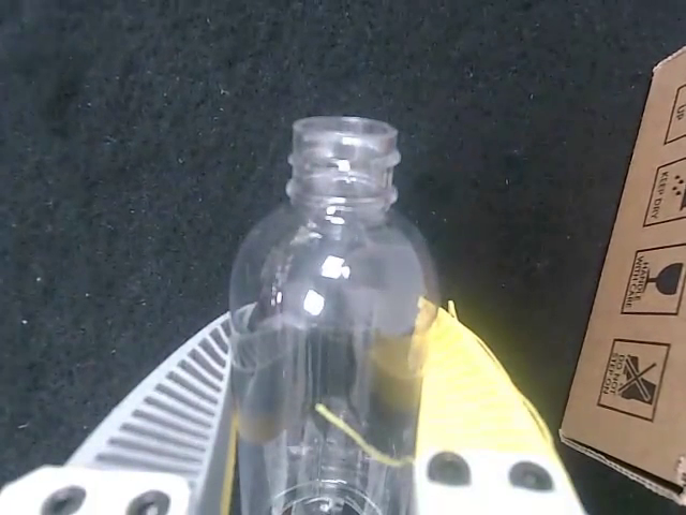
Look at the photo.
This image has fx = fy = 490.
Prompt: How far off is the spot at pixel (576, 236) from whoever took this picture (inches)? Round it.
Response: The spot at pixel (576, 236) sits about 7 in away.

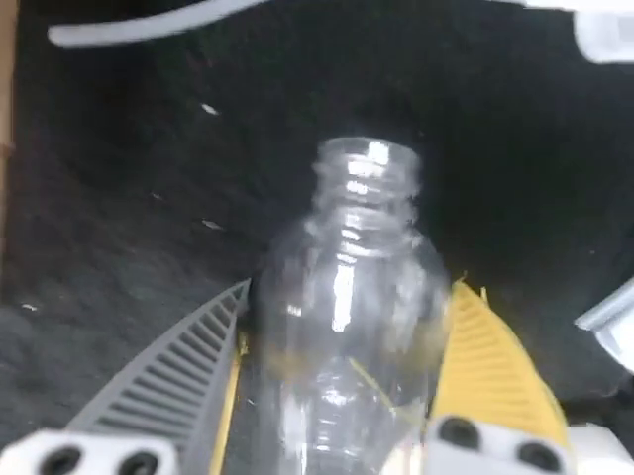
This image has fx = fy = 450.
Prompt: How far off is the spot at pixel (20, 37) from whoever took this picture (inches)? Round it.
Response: The spot at pixel (20, 37) sits about 4 in away.

